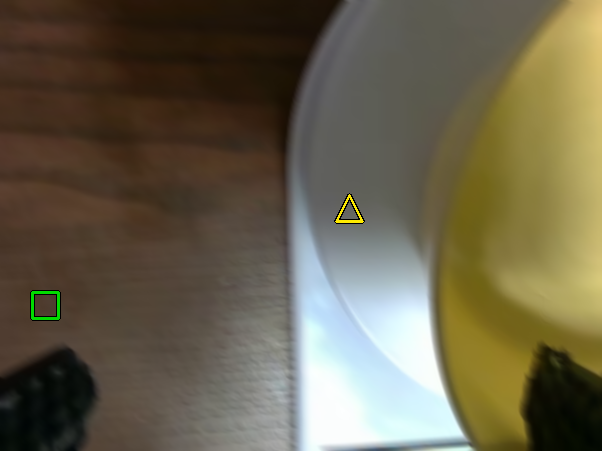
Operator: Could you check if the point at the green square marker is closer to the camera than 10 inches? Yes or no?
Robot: yes
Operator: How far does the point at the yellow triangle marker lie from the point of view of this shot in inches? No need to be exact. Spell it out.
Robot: five inches
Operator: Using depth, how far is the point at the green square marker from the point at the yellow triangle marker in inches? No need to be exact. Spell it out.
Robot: four inches
